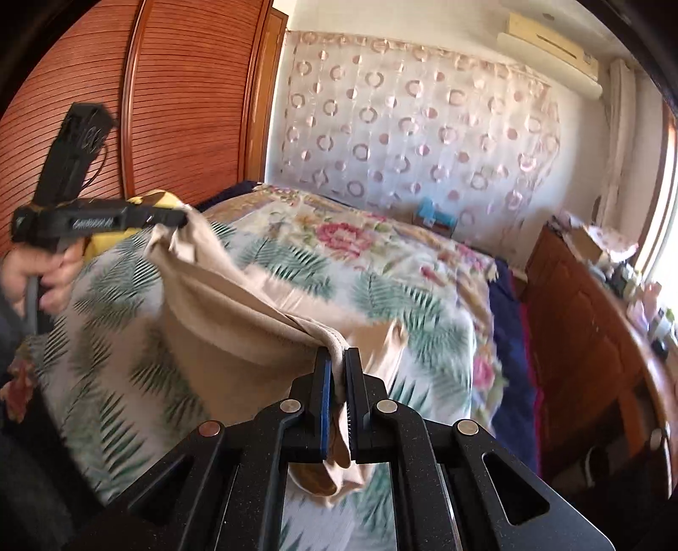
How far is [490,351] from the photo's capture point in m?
0.726

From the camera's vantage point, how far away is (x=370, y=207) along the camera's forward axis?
207.6 centimetres

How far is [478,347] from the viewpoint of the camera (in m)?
0.737

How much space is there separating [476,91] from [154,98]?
1926 millimetres

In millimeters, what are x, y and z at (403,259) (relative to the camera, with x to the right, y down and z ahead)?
(283, -132, 1103)

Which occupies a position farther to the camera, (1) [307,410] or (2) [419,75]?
(2) [419,75]

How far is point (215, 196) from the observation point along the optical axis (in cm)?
117.3

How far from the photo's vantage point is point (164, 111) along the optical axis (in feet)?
2.177

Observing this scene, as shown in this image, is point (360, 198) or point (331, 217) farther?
point (360, 198)

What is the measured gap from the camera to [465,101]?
135.9cm

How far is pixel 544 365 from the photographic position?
1134 millimetres

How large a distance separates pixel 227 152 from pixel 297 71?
1.263 metres

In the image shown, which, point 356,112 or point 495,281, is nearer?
point 495,281

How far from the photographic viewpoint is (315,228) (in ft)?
3.929

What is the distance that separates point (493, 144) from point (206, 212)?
6.161ft

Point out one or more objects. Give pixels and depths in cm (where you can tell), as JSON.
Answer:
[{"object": "beige garment", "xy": [237, 313]}, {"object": "slatted wooden wardrobe", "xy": [169, 105], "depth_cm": 66.9}]

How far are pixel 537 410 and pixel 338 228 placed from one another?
110.9 centimetres

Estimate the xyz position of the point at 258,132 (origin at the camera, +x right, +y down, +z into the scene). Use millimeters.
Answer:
(-677, -1361, 1910)
